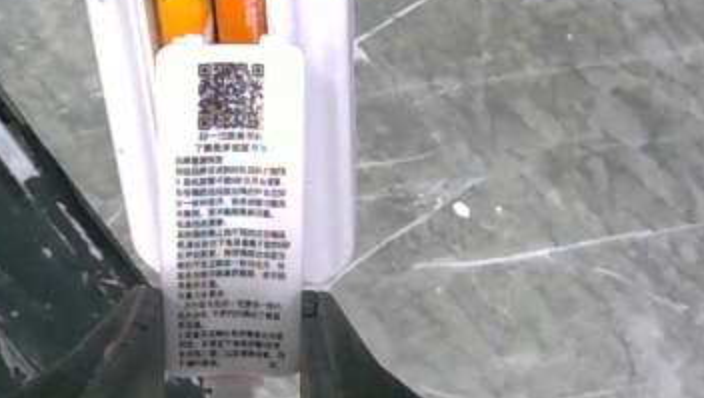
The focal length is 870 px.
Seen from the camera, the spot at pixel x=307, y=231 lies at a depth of 161 mm.
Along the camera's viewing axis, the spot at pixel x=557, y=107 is 360 mm out.
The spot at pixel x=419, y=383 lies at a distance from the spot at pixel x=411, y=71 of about 146 mm.
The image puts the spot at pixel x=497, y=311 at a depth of 392 mm.
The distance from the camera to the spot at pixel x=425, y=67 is 352 mm.
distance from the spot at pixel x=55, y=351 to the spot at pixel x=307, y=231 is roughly 272 mm
